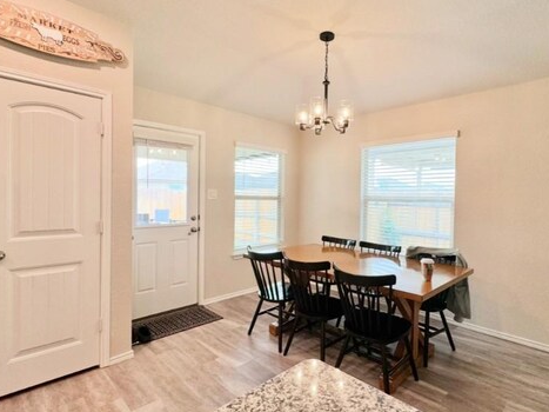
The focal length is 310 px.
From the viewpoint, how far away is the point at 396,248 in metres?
3.13

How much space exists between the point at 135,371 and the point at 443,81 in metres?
3.77

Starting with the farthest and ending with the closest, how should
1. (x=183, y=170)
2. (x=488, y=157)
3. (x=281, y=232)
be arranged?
(x=281, y=232) → (x=183, y=170) → (x=488, y=157)

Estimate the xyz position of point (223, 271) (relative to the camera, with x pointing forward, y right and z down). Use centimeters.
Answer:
(424, -64, 86)

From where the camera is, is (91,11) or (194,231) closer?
(91,11)

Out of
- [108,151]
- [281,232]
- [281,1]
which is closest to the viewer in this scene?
[281,1]

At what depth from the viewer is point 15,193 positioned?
225 cm

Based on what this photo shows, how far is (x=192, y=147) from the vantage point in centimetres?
391

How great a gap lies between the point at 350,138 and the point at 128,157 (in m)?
2.84

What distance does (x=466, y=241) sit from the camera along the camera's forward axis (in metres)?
3.21

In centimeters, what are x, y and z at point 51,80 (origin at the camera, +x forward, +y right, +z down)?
(231, -151, -86)

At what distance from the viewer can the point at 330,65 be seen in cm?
293

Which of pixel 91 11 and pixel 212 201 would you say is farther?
pixel 212 201

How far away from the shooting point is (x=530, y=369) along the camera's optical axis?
2.37 m

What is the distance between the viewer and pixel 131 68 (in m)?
2.62

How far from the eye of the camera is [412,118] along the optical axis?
365cm

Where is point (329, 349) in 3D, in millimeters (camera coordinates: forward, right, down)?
(2805, 517, 1296)

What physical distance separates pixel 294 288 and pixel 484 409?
5.10 ft

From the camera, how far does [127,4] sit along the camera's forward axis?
90.2 inches

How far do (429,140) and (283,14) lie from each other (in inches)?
88.9

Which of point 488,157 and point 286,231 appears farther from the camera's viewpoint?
point 286,231

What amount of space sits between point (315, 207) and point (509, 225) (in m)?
2.57

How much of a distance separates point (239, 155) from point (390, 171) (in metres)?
2.06
